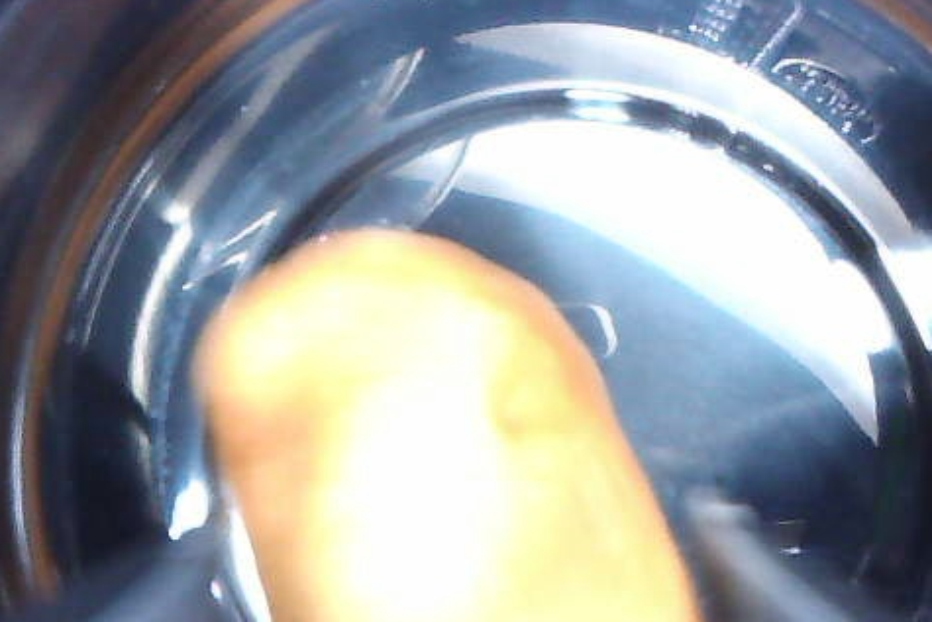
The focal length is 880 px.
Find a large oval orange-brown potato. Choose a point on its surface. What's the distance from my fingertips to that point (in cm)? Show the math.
Where the fingertips would meet: pixel (479, 522), depth ≈ 13.4 cm
Large oval orange-brown potato: pixel (471, 570), depth ≈ 10.9 cm
Forward = object depth − fingertip depth = 10.9 − 13.4 = -2.5 cm
Right of the fingertips ≈ -0.1 cm
Down from the fingertips ≈ 0.1 cm
Distance = √(forward² + right² + down²) = √((-2.5)² + (-0.1)² + 0.1²) = 2.5 cm
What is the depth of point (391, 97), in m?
0.160
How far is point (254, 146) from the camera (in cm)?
15.6
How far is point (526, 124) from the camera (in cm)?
17.3
